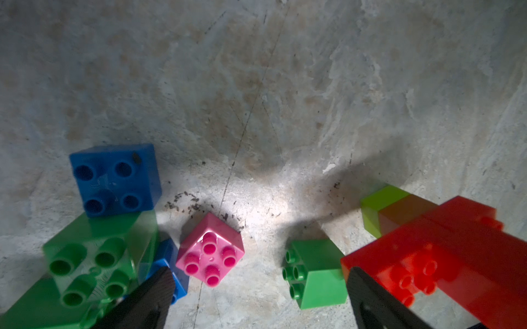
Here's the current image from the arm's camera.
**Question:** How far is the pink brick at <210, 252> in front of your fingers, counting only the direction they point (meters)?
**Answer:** 0.021 meters

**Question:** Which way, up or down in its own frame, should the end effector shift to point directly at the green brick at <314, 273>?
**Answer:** down

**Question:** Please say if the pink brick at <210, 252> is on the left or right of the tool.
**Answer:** left

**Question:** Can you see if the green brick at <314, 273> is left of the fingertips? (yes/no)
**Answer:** no

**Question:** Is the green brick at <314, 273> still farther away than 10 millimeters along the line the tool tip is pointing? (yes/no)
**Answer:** yes

